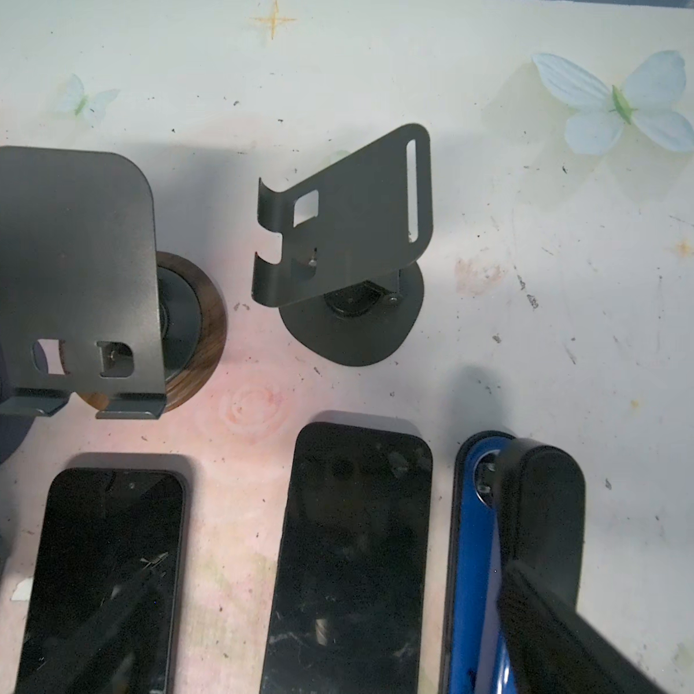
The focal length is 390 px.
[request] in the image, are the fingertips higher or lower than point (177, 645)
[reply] higher
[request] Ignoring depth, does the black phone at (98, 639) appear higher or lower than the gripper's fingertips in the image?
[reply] lower
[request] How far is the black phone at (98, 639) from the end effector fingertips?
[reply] 47 mm
